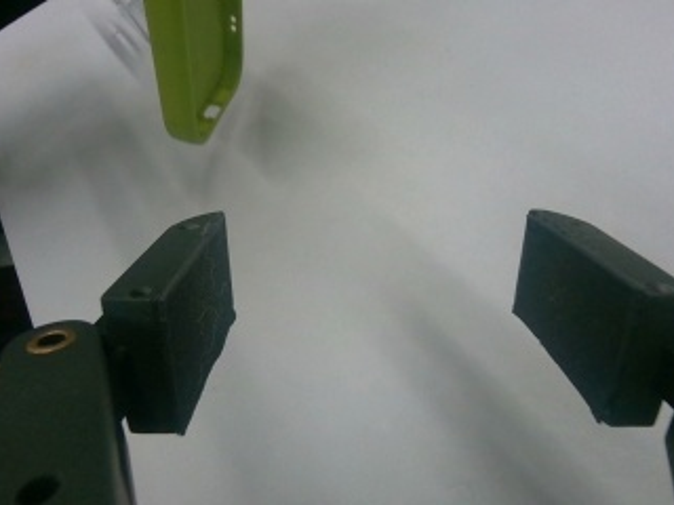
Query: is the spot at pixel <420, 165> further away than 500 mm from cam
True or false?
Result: False
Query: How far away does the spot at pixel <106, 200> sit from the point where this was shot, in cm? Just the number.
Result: 25.3
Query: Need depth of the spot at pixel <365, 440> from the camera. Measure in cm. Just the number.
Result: 14.3
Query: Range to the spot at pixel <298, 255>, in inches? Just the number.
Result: 7.5
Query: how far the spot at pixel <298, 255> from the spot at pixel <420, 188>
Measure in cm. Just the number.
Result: 5.8
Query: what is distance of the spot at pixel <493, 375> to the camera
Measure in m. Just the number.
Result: 0.141
